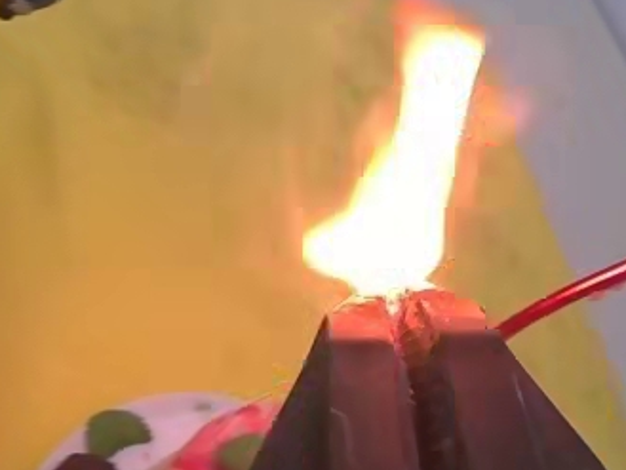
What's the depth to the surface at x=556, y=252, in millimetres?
450
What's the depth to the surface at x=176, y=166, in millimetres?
320
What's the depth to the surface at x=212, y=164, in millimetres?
332
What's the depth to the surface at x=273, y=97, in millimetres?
383
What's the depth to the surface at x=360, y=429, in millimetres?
68
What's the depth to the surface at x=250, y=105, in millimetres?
368
